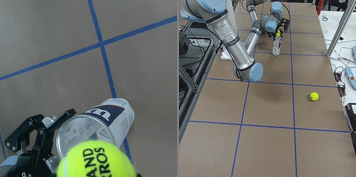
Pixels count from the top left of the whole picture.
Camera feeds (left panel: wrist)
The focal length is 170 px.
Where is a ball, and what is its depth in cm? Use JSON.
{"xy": [97, 160], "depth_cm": 12.3}
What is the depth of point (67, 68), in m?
0.430
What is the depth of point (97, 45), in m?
0.395
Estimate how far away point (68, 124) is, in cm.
21.9
